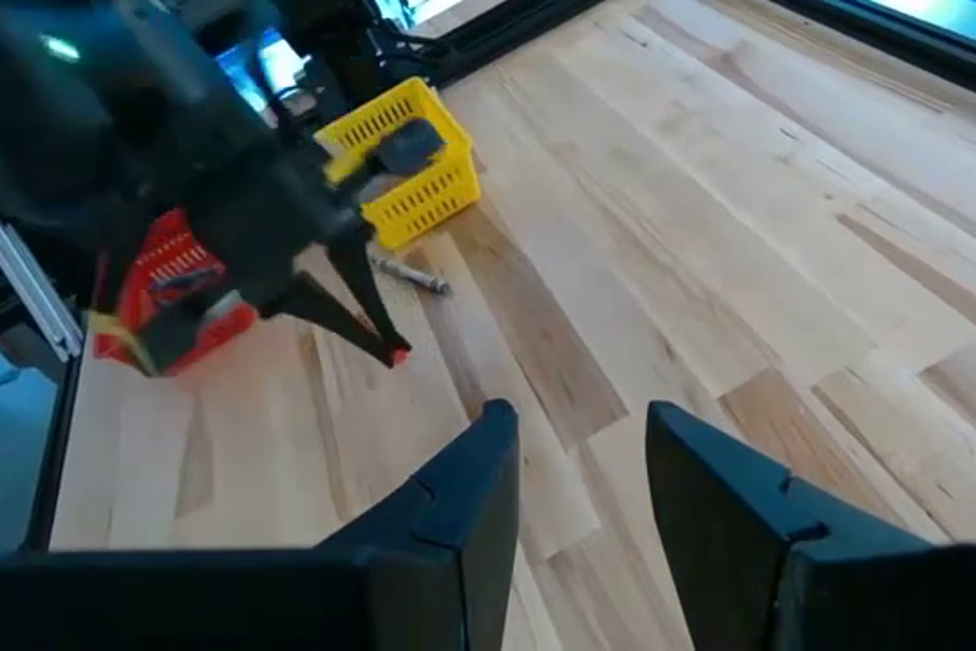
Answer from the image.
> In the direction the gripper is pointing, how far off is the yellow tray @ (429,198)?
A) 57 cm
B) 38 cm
B
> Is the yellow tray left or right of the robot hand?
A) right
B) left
B
